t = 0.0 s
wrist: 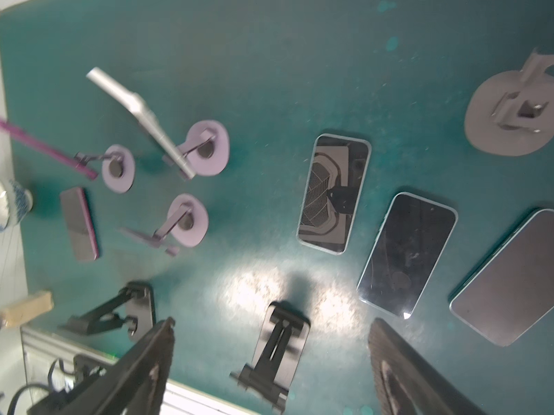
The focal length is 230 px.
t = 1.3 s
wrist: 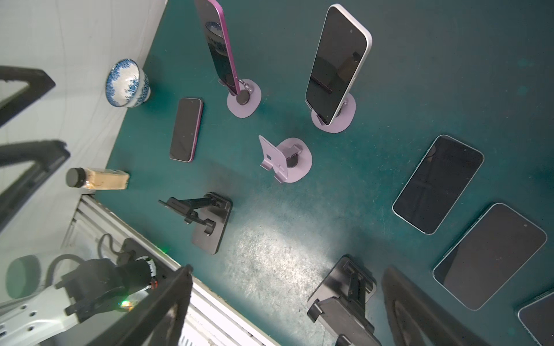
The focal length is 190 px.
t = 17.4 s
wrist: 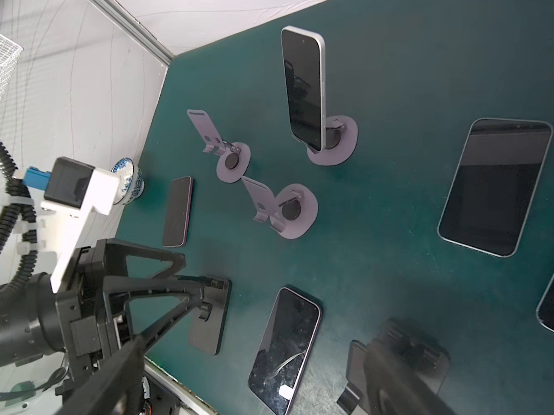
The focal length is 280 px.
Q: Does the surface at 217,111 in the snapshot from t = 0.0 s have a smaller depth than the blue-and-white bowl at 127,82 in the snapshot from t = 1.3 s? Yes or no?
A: yes
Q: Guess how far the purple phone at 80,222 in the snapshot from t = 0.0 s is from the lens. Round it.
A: 49 centimetres
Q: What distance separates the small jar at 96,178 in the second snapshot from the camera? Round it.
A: 46 centimetres
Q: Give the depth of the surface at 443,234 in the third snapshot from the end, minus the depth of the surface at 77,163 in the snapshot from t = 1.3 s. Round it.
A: -24 centimetres
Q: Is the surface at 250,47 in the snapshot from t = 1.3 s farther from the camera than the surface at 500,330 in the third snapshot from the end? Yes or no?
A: yes
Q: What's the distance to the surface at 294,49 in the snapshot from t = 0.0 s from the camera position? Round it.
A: 33 centimetres
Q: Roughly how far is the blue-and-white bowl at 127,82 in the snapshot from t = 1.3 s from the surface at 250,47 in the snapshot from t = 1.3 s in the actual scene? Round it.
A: 36 centimetres
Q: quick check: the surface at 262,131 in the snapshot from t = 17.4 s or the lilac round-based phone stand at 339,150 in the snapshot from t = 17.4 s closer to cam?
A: the lilac round-based phone stand at 339,150 in the snapshot from t = 17.4 s
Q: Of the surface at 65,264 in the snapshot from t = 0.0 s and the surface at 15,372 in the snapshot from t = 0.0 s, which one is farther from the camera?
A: the surface at 15,372 in the snapshot from t = 0.0 s
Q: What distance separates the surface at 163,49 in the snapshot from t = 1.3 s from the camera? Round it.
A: 56 centimetres
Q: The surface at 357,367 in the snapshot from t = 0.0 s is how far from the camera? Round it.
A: 35 centimetres
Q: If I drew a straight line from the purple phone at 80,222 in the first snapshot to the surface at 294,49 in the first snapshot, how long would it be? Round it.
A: 54 centimetres
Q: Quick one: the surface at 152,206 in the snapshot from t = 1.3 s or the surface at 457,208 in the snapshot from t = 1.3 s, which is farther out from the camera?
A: the surface at 152,206 in the snapshot from t = 1.3 s
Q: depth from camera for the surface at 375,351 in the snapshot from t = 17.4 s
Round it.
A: 8 centimetres
